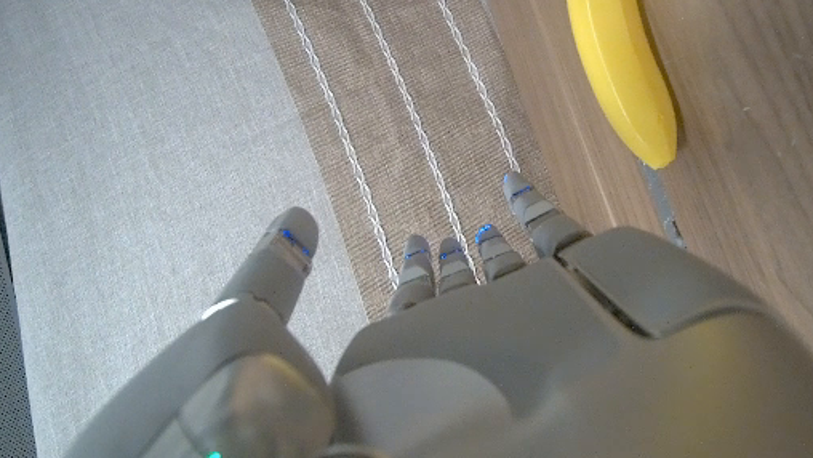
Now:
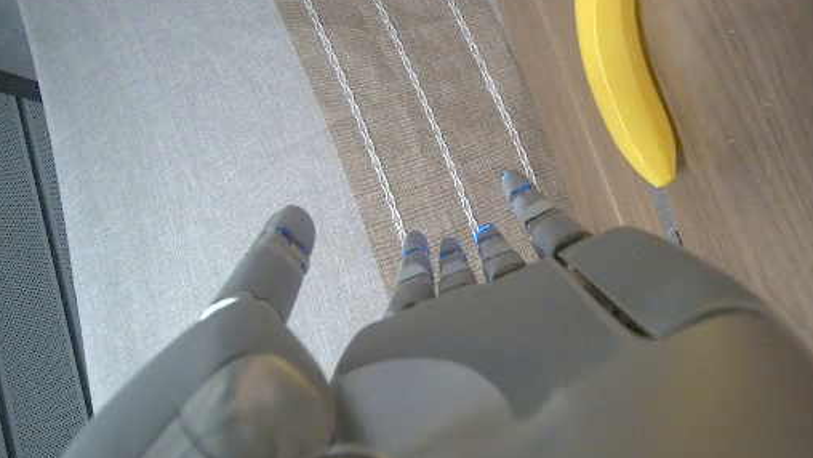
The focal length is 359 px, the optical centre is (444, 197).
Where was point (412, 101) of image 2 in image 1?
[390, 88]
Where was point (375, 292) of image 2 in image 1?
[348, 291]
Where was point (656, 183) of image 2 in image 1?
[654, 164]
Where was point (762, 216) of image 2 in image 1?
[782, 198]
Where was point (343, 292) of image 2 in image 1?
[313, 292]
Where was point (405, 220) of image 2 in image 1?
[382, 214]
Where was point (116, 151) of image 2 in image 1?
[64, 138]
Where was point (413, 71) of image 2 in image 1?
[392, 56]
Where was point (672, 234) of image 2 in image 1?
[669, 225]
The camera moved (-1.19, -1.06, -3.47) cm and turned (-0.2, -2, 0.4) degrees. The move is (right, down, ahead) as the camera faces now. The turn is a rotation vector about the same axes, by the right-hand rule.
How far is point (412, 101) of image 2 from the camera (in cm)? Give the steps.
Same point in image 1: (390, 88)
Lens distortion: small, but non-square pixels can throw off triangulation
Depth ~ 57.8 cm
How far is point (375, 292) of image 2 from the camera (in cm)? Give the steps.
Same point in image 1: (348, 291)
Lens distortion: small
Corrected for the turn = (348, 291) rotated by (0.2, 2, -0.4) degrees = (362, 289)
Parallax in x = 362 - 375 = -13 px
Pixels from centre = 362 - 444 = -82 px
Depth = (focal length * move right - pixels from centre * move ahead) / parallax = (359 * (-1.19) - (-82) * (-3.47)) / (-13) = (-427.21 - 284.54) / (-13) = -711.75 / (-13) = 54.8 cm
